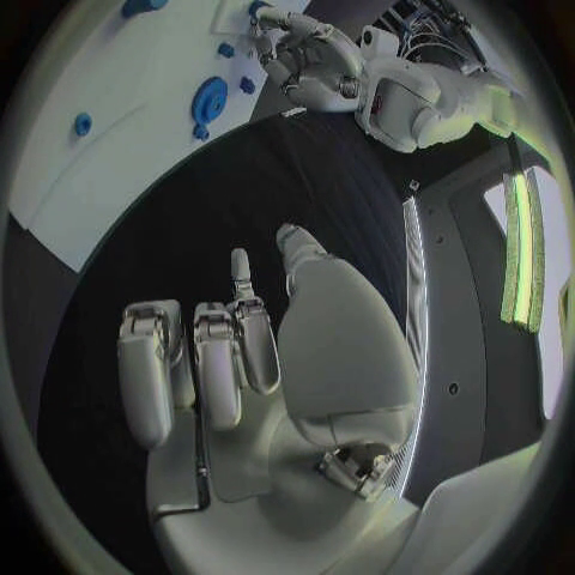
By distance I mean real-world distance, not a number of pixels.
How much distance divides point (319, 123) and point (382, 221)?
99.1cm

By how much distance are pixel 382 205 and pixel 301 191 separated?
130.2cm

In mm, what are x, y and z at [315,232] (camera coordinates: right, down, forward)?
(178, -237, 850)

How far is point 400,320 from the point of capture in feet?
4.32

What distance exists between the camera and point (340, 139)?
4.310 ft

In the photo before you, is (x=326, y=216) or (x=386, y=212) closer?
(x=326, y=216)

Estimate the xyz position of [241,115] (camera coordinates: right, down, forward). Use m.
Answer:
(-0.083, -0.276, 0.249)

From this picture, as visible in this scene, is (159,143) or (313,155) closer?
(159,143)

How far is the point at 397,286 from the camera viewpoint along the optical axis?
4.518 ft

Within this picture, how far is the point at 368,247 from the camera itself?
1.16 m

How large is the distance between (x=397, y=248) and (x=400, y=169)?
1.37 m

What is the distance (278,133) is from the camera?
2.659ft

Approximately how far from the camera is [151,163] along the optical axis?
148 mm

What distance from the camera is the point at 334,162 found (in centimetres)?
112.5

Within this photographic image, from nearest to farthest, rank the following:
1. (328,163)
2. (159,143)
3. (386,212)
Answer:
(159,143)
(328,163)
(386,212)

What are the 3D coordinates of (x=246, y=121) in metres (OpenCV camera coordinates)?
(-0.081, -0.293, 0.280)

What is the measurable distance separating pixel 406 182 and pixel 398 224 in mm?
921

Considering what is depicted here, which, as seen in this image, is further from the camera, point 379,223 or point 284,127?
point 379,223

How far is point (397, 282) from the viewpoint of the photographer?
1.40m

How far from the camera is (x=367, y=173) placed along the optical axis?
1492mm

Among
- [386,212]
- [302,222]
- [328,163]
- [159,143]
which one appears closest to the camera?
[159,143]

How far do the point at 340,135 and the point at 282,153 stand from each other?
104.7 cm

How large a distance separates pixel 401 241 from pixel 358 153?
3.380ft
